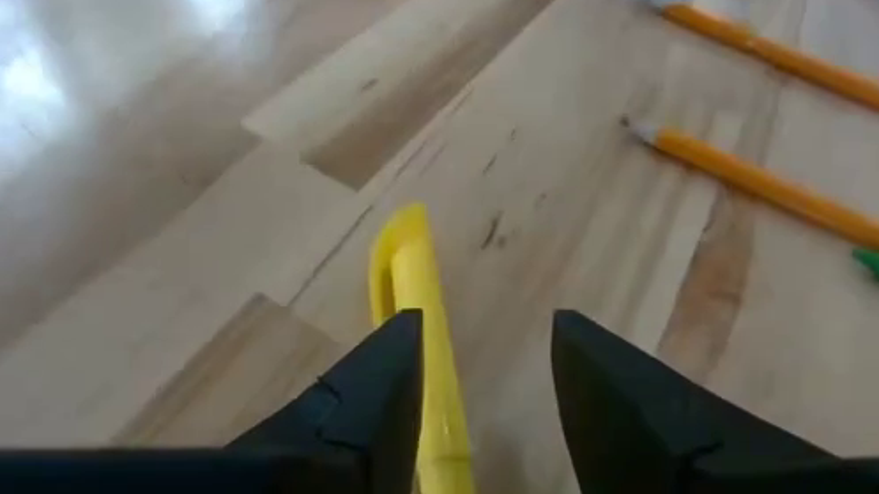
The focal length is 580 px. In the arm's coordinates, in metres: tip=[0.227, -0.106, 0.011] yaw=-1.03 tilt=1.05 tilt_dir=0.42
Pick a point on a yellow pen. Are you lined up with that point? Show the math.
Yellow pen: pixel (439, 401)
Spot straight below the gripper: (468, 391)
Error right in the picture ≈ -0.007 m
Error up in the picture ≈ -0.005 m
Picture right, in the arm's axes = (cos(yaw), sin(yaw)) = (cos(-1.03), sin(-1.03)) = (0.515, -0.857)
Picture up, in the arm's axes = (-sin(yaw), cos(yaw)) = (0.857, 0.515)
Move = error right × picture right + error up × picture up = -0.007 × (0.515, -0.857) + (-0.005) × (0.857, 0.515) = (-0.008, 0.003) m
Goal = tip + move = (0.227, -0.106) + (-0.008, 0.003) = (0.219, -0.103) m
Length of the move = √((-0.008)² + 0.003²) = 0.009 m
Lined up (within 0.02 m)? 0.009 < 0.02, so yes
